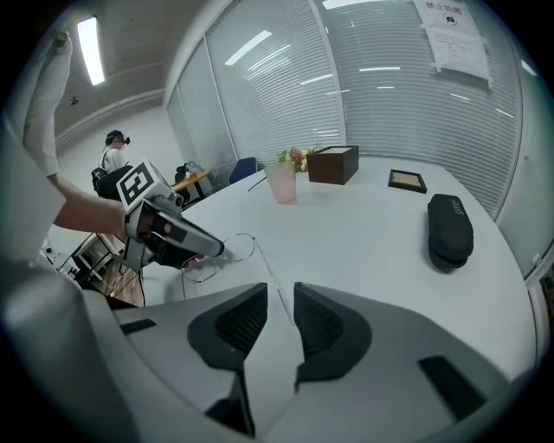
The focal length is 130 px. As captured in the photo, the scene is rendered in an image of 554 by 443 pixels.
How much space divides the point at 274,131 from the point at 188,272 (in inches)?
41.82

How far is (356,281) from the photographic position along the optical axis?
14.1cm

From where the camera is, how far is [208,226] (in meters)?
0.347

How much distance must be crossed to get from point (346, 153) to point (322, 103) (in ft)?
1.847

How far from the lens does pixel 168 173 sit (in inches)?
97.93

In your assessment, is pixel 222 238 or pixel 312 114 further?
pixel 312 114

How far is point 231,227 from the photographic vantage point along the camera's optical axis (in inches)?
12.43

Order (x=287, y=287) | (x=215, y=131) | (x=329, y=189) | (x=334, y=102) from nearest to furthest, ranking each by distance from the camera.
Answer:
(x=287, y=287) < (x=329, y=189) < (x=334, y=102) < (x=215, y=131)

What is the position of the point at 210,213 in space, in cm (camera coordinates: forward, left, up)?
(42.1, 23.9, 2.2)

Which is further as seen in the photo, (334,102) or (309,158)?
(334,102)

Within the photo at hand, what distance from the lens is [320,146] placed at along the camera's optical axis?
0.643m

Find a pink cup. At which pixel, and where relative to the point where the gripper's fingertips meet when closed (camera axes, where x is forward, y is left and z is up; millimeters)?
(282, 183), offset (205, -13, 140)

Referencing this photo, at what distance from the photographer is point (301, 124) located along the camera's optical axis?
2.504 ft

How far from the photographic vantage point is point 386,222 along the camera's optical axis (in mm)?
206

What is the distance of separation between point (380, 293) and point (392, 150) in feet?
2.618

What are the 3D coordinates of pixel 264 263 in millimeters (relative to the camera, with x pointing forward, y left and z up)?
(201, 25, -69)

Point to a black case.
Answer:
(450,228)

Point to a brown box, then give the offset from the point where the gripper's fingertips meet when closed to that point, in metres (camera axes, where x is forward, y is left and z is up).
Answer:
(332, 163), offset (0.253, -0.164, 0.219)

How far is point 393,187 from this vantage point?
12.01 inches

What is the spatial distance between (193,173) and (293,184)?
73.54 inches
